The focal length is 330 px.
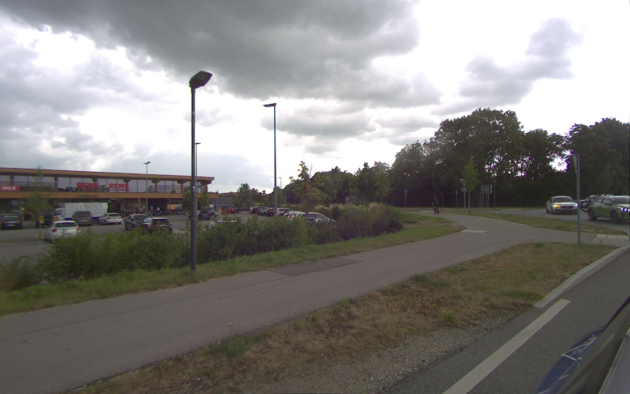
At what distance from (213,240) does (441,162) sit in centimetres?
5447

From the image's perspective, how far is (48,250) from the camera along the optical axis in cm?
870

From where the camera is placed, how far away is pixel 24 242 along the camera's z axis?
23031 millimetres

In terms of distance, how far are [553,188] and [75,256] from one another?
201 feet

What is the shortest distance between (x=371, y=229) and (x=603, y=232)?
946cm

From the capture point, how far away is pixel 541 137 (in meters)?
55.6

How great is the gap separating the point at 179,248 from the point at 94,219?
4157 cm

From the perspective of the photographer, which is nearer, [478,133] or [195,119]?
[195,119]

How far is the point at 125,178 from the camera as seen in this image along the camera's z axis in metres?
65.4

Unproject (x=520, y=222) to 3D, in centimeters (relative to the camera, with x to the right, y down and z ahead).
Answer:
(1130, 151, 1758)

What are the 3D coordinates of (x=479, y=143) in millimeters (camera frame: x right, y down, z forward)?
(31255, -8897, 60442)

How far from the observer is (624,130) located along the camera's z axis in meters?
52.5

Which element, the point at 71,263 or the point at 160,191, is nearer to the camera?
the point at 71,263

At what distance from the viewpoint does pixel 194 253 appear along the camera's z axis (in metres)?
11.5

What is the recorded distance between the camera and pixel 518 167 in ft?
188

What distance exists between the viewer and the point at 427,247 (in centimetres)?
997

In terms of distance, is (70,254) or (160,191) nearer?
(70,254)

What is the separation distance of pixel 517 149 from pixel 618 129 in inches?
590

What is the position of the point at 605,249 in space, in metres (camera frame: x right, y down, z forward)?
(7.47, 1.37, 8.26)

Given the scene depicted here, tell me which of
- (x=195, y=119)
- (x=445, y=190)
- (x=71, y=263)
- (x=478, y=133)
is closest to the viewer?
(x=195, y=119)

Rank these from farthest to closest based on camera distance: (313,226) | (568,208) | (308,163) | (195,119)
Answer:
(568,208) > (308,163) > (313,226) > (195,119)

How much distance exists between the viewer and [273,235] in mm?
12099

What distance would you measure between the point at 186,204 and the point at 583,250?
103 ft
